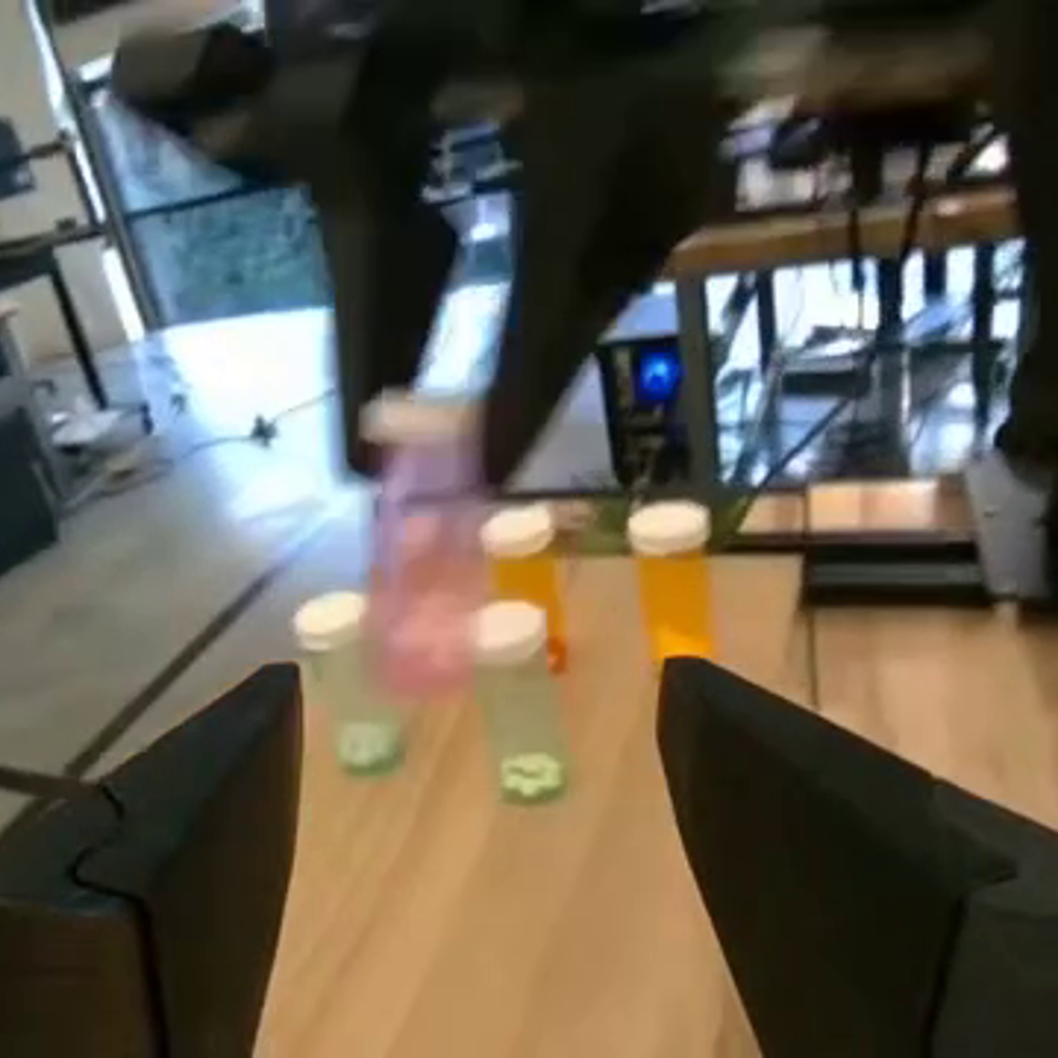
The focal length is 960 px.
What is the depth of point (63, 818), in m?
0.07
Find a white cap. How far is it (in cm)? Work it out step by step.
Pixel: (671, 524)
Opposite edges: (630, 530), (709, 530)
Apparent size = 709 - 630 = 79 px
Actual size ≈ 2.6 cm
Depth = focal length · actual size / apparent size = 960 · 2.6 / 79 = 31.6 cm
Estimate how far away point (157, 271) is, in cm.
523.5
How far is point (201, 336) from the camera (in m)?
5.36
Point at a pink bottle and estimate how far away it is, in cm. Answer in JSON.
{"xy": [424, 562], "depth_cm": 19.9}
